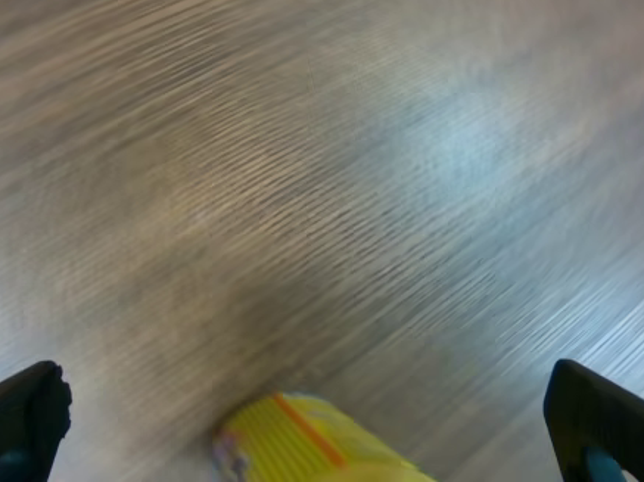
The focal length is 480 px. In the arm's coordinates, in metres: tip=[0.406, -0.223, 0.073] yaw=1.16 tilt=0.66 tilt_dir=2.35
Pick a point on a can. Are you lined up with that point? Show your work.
Can: pixel (288, 439)
Where the gripper would land if lowered vertically: (238, 341)
Gap right in the image ≈ 0.012 m
Gap up in the image ≈ -0.027 m
Image right, in the arm's axes = (cos(yaw), sin(yaw)) = (cos(1.16), sin(1.16)) = (0.399, 0.917)
Image up, in the arm's axes = (-sin(yaw), cos(yaw)) = (-0.917, 0.399)
Move = gap right * image right + gap up * image up = 0.012 * (0.399, 0.917) + (-0.027) * (-0.917, 0.399) = (0.030, 0.000) m
Target = tip + move = (0.406, -0.223) + (0.030, 0.000) = (0.436, -0.223) m
Distance to move = sqrt(0.030^2 + 0.000^2) = 0.030 m
Lined up (within 0.02 m)? 0.030 >= 0.02, so no
